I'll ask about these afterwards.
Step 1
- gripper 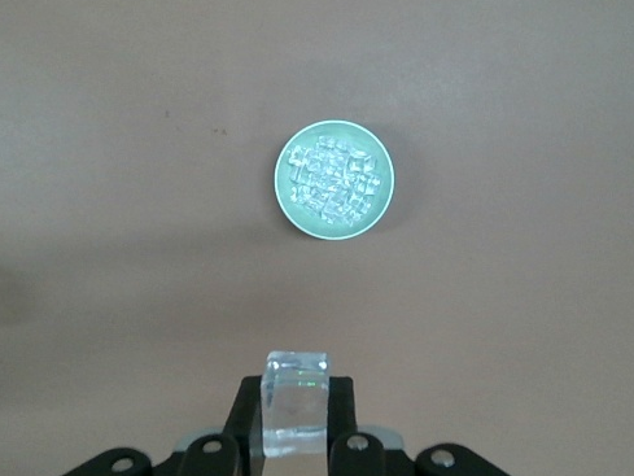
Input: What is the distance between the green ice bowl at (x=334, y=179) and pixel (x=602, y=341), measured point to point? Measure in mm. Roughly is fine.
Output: 408 mm
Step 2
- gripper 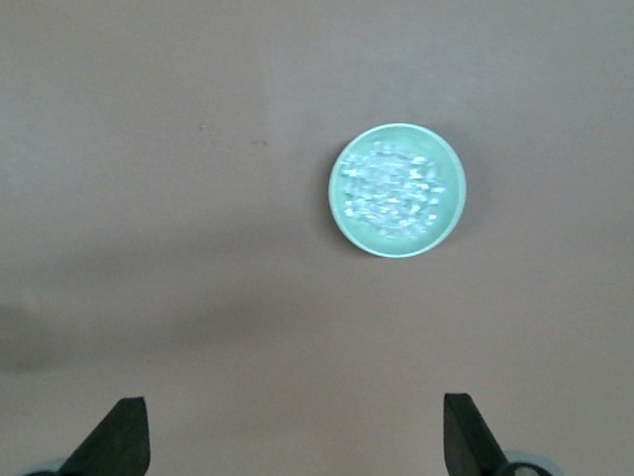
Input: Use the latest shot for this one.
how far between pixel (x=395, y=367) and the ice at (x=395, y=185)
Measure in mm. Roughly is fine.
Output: 214 mm
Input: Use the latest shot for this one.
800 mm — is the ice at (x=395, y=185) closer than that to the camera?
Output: yes
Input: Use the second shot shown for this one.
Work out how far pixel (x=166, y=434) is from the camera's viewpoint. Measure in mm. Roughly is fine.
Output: 602 mm
